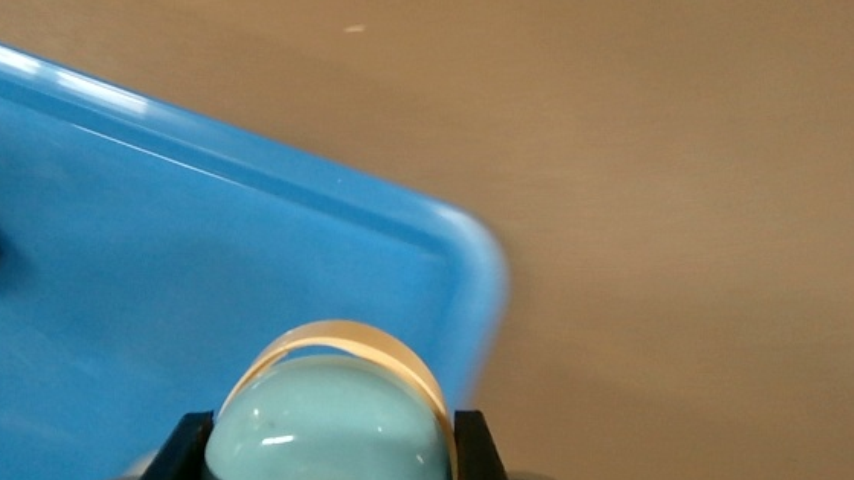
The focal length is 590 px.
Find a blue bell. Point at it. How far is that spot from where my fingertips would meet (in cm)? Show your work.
Where the fingertips would meet: at (332, 435), depth: about 16.4 cm
Blue bell: at (331, 460), depth: about 12.0 cm
Ahead = object depth - fingertip depth = 12.0 - 16.4 = -4.4 cm
Right of the fingertips: about 0.3 cm
Down from the fingertips: about -1.0 cm
Straight-line distance = sqrt(ahead^2 + right^2 + down^2) = sqrt((-4.4)^2 + 0.3^2 + (-1.0)^2) = 4.5 cm
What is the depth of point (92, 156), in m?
0.272
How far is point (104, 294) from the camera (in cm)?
27.9
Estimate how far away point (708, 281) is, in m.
0.280
